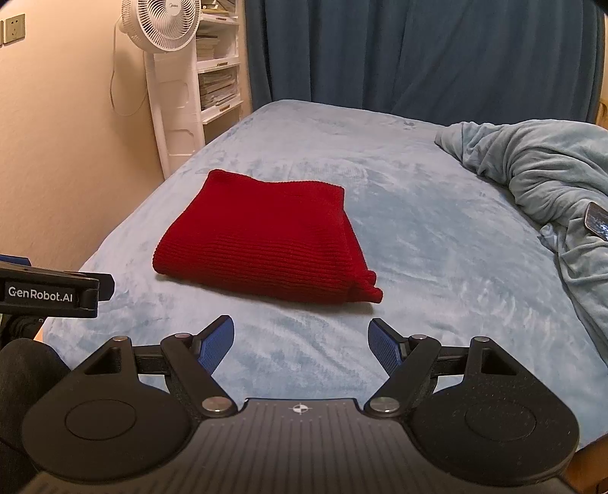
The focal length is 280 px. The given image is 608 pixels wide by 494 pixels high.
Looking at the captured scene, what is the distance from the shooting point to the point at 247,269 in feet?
1.237

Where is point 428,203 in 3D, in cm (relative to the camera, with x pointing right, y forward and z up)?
(31.5, 66.9, 13.2)

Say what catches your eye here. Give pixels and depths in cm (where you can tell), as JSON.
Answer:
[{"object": "white fan", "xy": [167, 49], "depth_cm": 68.4}, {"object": "crumpled blue blanket", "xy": [540, 171], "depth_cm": 57.0}, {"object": "phone", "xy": [597, 220]}]

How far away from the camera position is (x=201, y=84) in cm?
108.4

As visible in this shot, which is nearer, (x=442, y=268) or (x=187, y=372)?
(x=187, y=372)

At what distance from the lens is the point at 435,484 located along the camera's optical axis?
0.033 metres

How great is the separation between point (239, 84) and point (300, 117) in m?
0.538

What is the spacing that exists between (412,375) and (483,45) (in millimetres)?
1653

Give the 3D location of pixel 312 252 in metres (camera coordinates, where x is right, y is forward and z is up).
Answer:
(0.011, 0.373, 0.005)

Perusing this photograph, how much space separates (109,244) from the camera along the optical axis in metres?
0.483

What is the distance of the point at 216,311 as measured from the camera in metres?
0.383

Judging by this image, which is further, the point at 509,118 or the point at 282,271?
the point at 509,118

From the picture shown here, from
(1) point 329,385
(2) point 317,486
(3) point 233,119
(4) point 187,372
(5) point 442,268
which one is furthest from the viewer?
(3) point 233,119

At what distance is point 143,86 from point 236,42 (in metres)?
0.599

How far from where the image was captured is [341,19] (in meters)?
1.050

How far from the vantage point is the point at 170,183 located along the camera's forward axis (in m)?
0.679

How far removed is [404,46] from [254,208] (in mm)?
1341

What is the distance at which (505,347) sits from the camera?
1.180 ft
